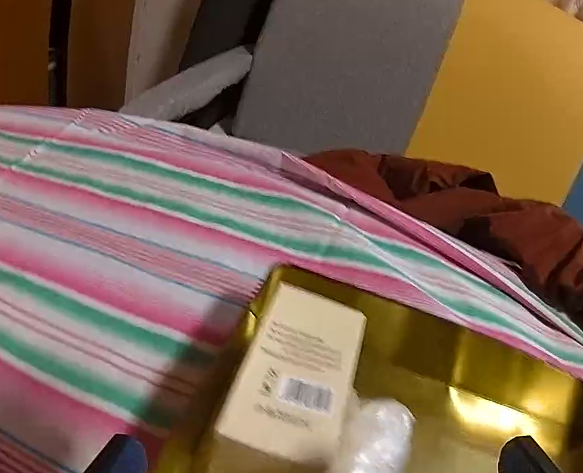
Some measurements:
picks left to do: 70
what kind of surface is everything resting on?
a table with a striped cloth
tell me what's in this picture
a small box with a printed label and some crumpled see-through material sit in a shiny tray on a striped cloth, with dark fabric behind.
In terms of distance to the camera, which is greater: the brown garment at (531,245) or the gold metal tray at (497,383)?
The brown garment
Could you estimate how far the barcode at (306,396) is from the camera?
17.6 centimeters
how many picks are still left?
70 picks
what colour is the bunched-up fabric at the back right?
dark reddish brown
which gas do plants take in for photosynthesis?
carbon dioxide
